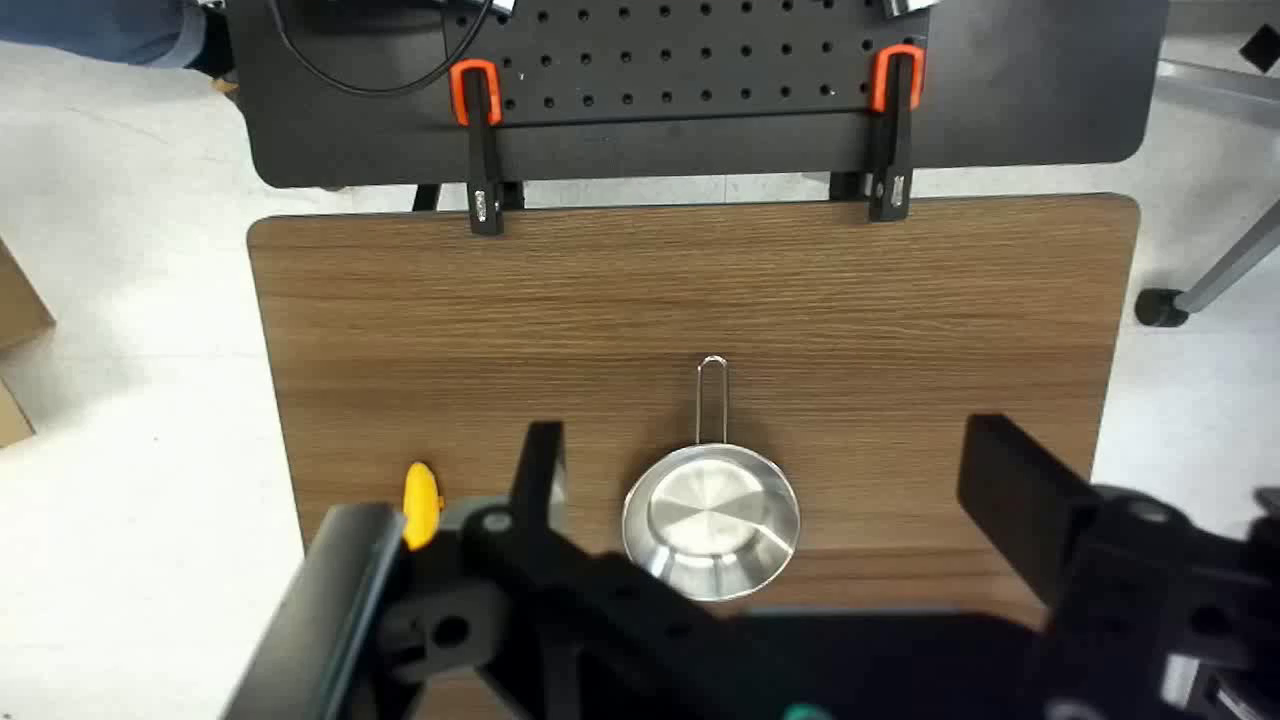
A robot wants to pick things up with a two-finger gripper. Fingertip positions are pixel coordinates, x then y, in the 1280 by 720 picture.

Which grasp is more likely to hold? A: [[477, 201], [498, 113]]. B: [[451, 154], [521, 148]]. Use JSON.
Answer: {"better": "B", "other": "too_narrow"}

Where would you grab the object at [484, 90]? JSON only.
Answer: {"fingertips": [[458, 150], [513, 147]]}

